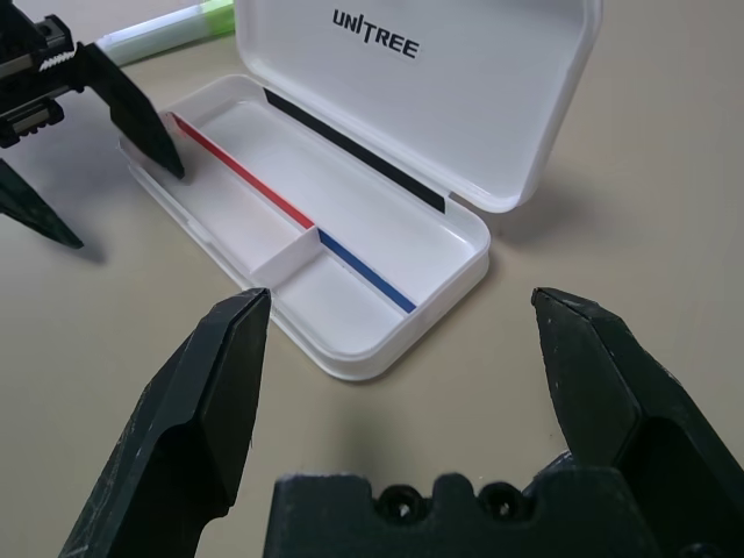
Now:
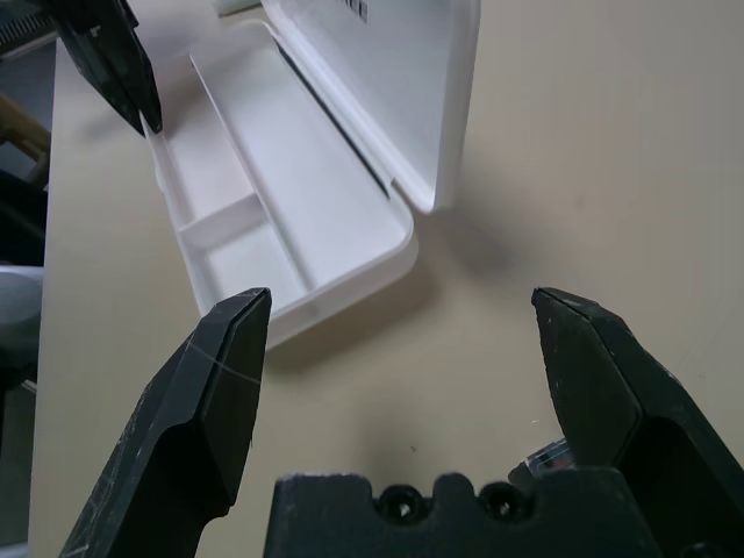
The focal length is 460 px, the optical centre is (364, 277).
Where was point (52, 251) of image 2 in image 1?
out of view
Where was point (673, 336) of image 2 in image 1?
hidden
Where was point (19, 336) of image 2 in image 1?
out of view
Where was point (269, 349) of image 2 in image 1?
hidden
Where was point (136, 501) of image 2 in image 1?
on the gripper
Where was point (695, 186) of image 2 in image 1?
[608, 201]
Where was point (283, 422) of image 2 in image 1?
hidden
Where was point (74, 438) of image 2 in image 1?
out of view
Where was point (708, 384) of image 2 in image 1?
hidden
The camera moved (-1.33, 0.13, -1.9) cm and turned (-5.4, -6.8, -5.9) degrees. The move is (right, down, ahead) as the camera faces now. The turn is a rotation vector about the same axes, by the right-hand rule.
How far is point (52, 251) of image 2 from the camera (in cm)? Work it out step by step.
In image 1: out of view, so can't triangulate
Estimated depth ≈ 24.5 cm
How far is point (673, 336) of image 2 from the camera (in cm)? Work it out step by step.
In image 1: hidden, so can't triangulate
Estimated depth ≈ 17.1 cm
